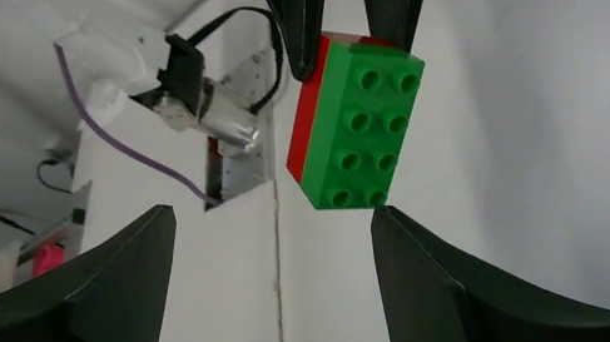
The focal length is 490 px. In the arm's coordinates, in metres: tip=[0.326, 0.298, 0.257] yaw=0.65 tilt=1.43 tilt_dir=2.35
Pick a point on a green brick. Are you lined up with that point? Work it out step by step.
Green brick: pixel (371, 82)
Spot straight below the gripper: (566, 325)
Offset right in the picture ~ 0.024 m (measured parallel to the ground, though from here the point appears left of the landing spot)
Offset up in the picture ~ 0.052 m
Picture right, in the arm's axes = (cos(yaw), sin(yaw)) = (cos(0.65), sin(0.65)) = (0.796, 0.605)
Picture up, in the arm's axes = (-sin(yaw), cos(yaw)) = (-0.605, 0.796)
Move = offset right * picture right + offset up * picture up = 0.024 * (0.796, 0.605) + 0.052 * (-0.605, 0.796) = (-0.012, 0.056) m
Goal = tip + move = (0.326, 0.298) + (-0.012, 0.056) = (0.314, 0.354) m
Length of the move = sqrt((-0.012)**2 + 0.056**2) = 0.057 m
Lined up (within 0.02 m)? 0.057 >= 0.02, so no
